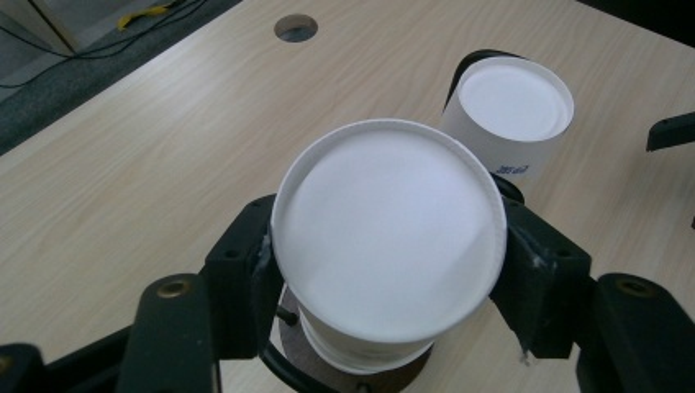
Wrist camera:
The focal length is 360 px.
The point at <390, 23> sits 40.4 centimeters from the camera.
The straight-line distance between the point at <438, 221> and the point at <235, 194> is 24.7 centimeters.
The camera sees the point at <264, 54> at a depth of 38.0 centimeters.
